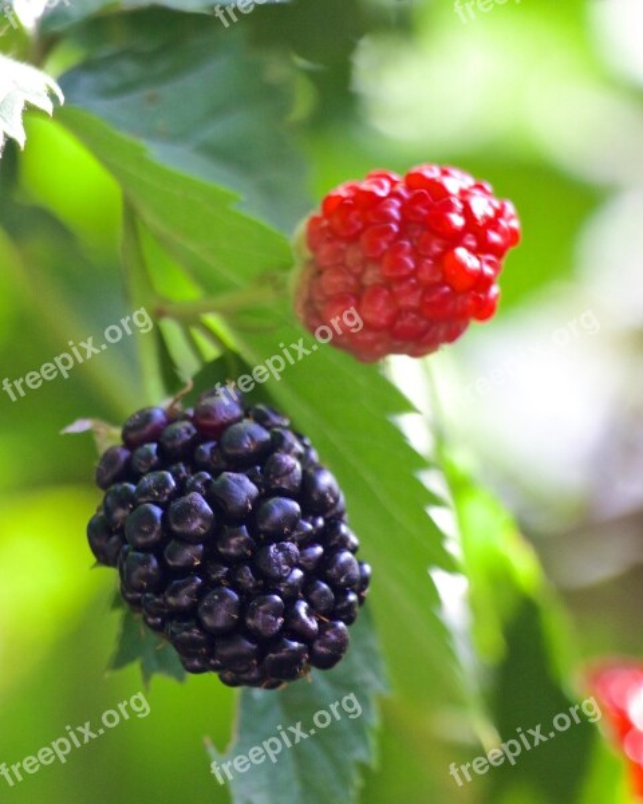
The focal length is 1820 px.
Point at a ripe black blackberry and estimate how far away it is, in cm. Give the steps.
Pixel: (229, 539)
Endpoints: (138, 413), (323, 667)
Apparent size = √((323 - 138)² + (667 - 413)²) = 314 px
True size ≈ 2.3 cm
Depth = focal length × true size / apparent size = 1820 × 2.3 / 314 = 13.3 cm
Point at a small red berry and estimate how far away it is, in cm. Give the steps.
Pixel: (406, 259)
Endpoints: (299, 307), (513, 211)
Apparent size = √((513 - 299)² + (307 - 211)²) = 235 px
True size ≈ 1.8 cm
Depth = focal length × true size / apparent size = 1820 × 1.8 / 235 = 13.9 cm
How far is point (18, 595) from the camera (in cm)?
20.3
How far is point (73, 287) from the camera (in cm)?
18.2
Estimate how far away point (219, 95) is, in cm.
16.9
